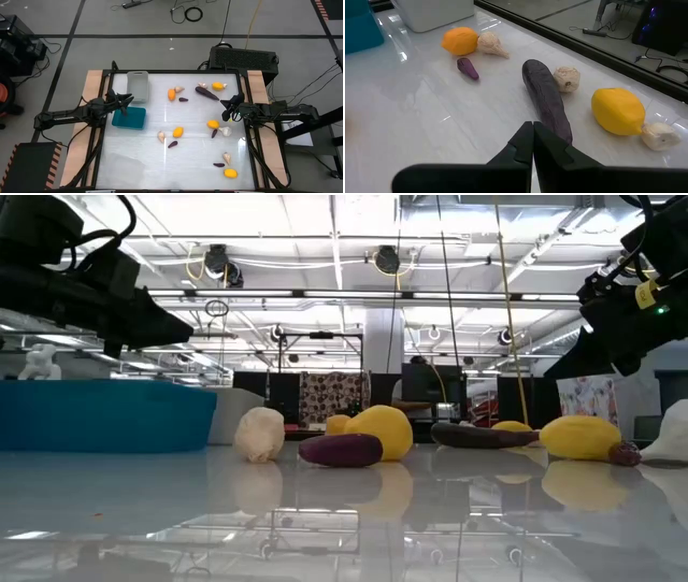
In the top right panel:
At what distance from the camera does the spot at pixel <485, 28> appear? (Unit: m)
0.45 meters.
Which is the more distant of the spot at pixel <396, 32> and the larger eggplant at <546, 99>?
The spot at pixel <396, 32>.
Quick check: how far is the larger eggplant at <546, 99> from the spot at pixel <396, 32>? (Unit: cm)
44 centimeters.
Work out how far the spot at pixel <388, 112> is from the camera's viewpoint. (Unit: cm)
25 centimeters.
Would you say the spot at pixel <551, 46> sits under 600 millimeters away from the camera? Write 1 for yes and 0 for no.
1
